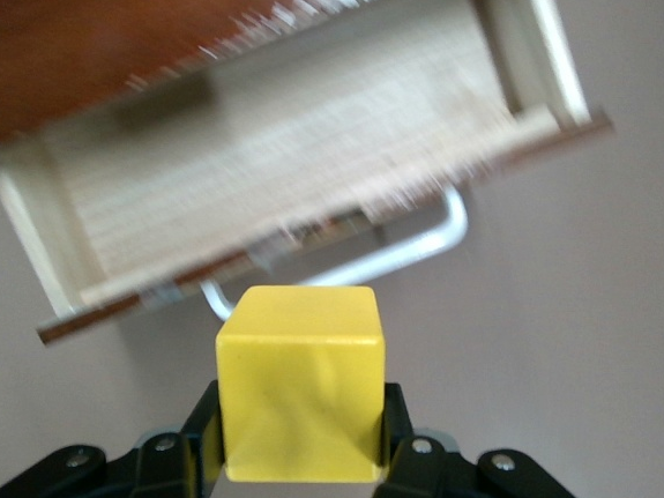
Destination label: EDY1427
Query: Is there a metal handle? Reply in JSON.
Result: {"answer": "yes"}
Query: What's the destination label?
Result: The destination label is EDY1427.
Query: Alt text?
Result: A black gripper holds a yellow block near an open wooden drawer.
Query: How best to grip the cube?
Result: Squeeze two opposite sides evenly.
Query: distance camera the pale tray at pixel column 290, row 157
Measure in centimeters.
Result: 29.7 cm
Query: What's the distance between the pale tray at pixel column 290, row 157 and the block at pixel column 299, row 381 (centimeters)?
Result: 19.2 cm
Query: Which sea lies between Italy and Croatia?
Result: The Adriatic Sea lies between Italy and Croatia.
